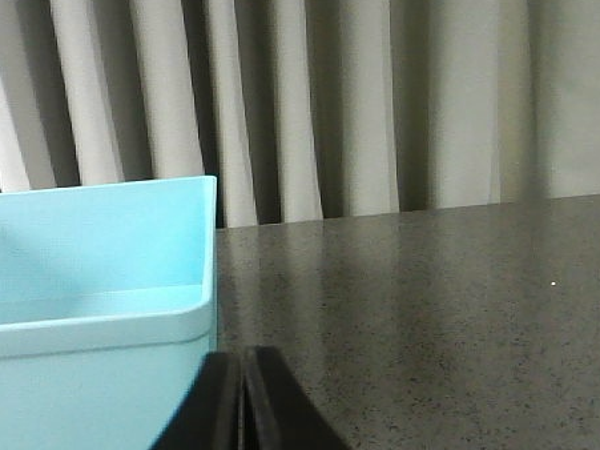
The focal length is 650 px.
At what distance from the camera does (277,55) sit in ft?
2.401

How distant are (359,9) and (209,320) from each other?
1.746 feet

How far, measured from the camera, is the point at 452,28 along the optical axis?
73.9 centimetres

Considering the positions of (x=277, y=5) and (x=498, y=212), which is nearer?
(x=277, y=5)

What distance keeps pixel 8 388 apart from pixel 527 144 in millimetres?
688

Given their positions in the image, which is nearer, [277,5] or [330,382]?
[330,382]

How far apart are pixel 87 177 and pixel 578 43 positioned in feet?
1.912

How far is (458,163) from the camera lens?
0.789 m

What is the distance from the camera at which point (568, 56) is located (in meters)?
0.769

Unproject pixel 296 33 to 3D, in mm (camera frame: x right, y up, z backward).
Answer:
(-5, 209, -719)

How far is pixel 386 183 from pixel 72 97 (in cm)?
37.9

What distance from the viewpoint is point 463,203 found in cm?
80.3

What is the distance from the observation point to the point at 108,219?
57.3cm

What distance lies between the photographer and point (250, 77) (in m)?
0.749

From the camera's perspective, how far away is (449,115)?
2.527 feet

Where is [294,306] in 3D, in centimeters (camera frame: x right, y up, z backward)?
(-0.5, -6.8, -53.8)

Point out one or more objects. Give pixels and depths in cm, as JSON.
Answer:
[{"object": "blue box", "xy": [13, 378], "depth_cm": 27.5}]

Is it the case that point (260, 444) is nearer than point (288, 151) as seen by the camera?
Yes
